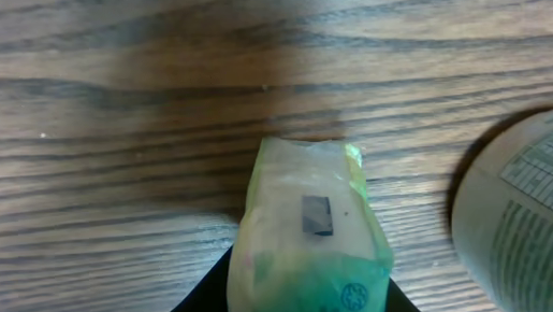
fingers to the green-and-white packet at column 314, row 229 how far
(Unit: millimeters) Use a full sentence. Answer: From the end effector fingertips to the green-and-white packet at column 314, row 229 it is 35 millimeters.
